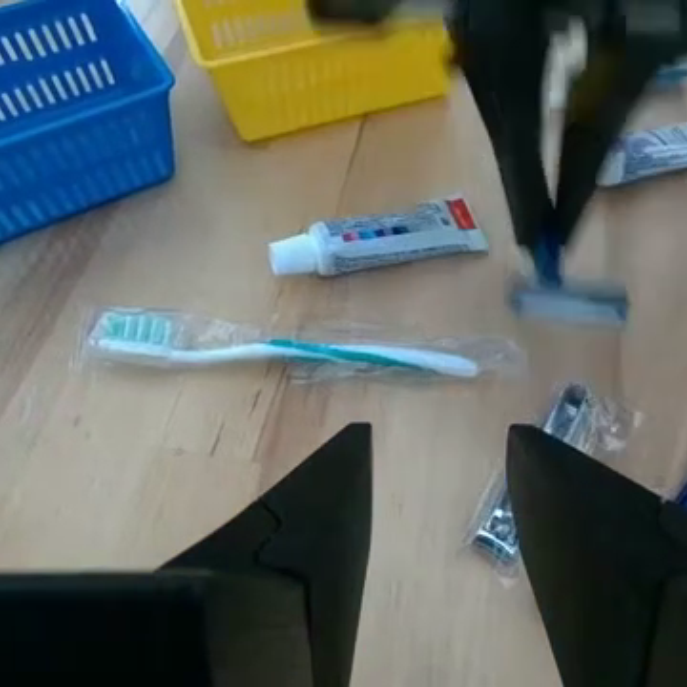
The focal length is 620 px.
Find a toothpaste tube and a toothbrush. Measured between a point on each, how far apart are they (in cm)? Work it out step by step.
Toothpaste tube: pixel (353, 245), depth ~ 27.5 cm
Toothbrush: pixel (134, 334), depth ~ 25.6 cm
Difference in the image plane ~ 9.9 cm
Depth difference = 27.5 - 25.6 = 1.9 cm
Total distance = sqrt(difference in the image plane**2 + depth difference**2) = sqrt(9.9**2 + 1.9**2) = 10.1 cm
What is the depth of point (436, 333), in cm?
27.1
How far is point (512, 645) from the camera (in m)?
0.202
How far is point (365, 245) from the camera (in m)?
0.276
